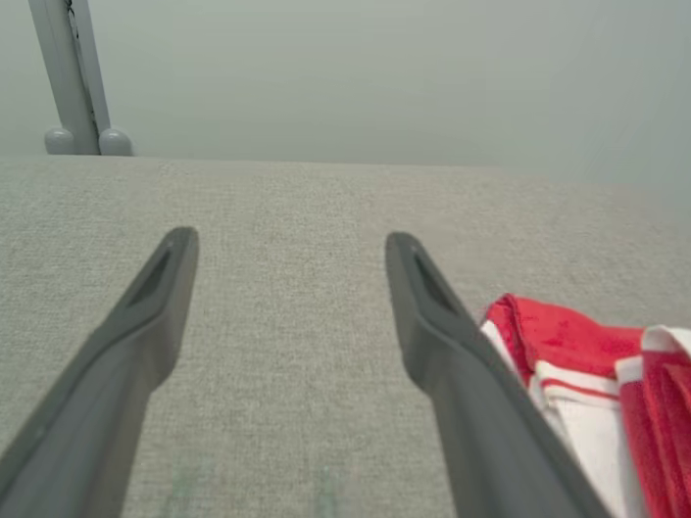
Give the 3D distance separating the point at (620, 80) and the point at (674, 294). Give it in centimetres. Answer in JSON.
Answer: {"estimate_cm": 43.2}
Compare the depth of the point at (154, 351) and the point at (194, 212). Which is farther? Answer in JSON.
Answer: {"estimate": "point at (194, 212)"}
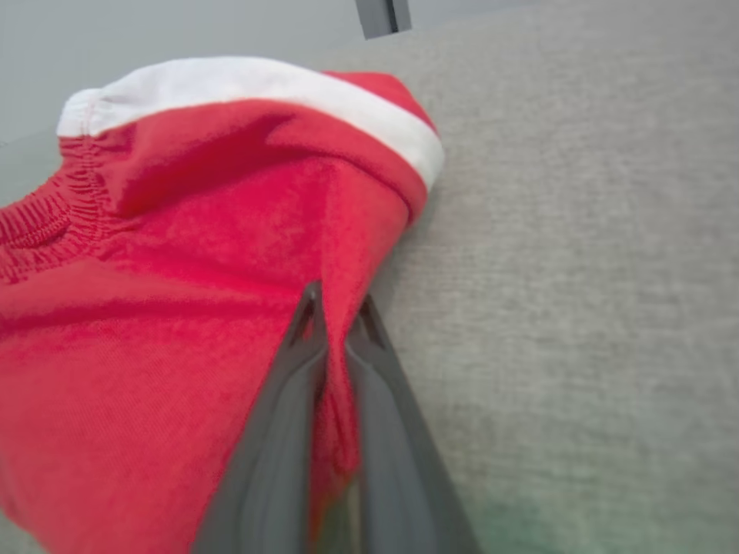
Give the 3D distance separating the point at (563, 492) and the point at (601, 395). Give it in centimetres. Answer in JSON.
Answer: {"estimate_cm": 2.1}
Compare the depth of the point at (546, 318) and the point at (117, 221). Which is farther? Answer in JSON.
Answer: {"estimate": "point at (117, 221)"}
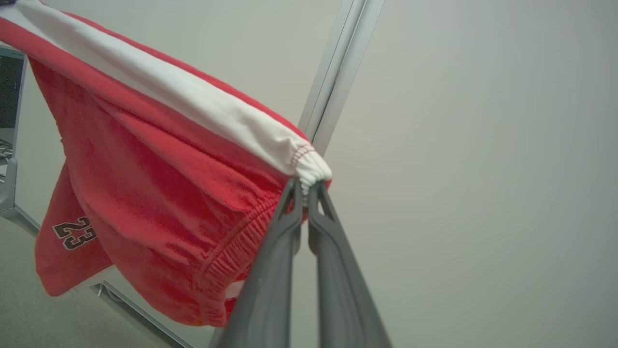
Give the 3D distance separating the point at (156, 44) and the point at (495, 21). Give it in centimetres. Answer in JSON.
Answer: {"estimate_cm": 71.6}
